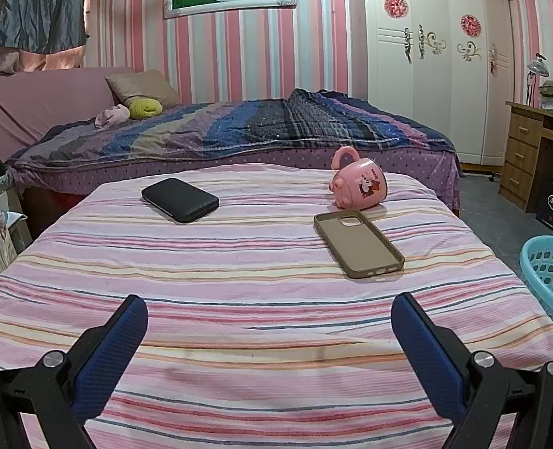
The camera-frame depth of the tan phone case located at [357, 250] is 0.362m.
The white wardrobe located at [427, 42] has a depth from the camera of 1.917m.
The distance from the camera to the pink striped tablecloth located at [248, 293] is 0.300m.
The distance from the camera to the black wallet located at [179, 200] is 0.489m.
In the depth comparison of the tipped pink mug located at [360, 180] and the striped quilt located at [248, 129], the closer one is the tipped pink mug.
